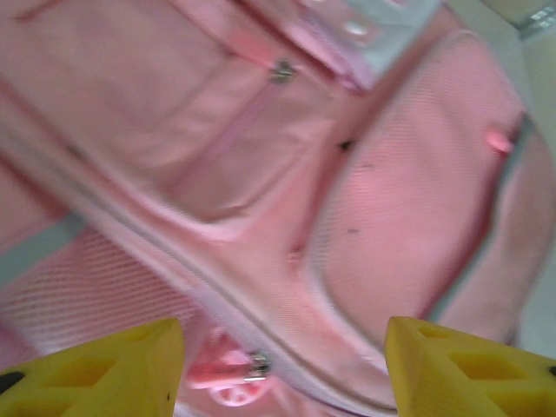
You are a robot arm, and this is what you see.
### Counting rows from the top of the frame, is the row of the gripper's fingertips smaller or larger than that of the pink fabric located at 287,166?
Larger

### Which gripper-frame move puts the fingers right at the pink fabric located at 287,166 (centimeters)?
Right: 0.2 cm, up: 1.6 cm, forward: 9.5 cm

